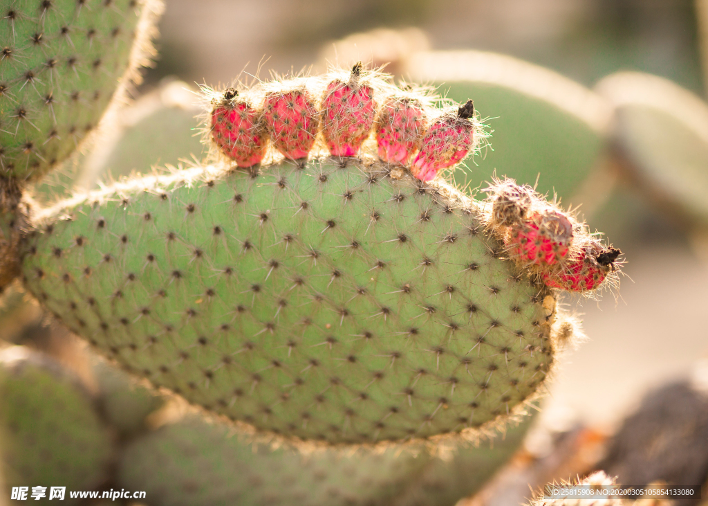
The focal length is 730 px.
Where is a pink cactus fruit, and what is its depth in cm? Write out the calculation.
Position in the image: (348, 114)
Edges: (341, 156), (357, 63)
Apparent size = √((357 - 341)² + (156 - 63)²) = 94 px
Actual size ≈ 3.8 cm
Distance from the camera = focal length × actual size / apparent size = 730 × 3.8 / 94 = 29.5 cm
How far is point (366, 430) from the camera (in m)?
0.335
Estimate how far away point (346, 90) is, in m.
0.295
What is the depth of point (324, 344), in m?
0.316
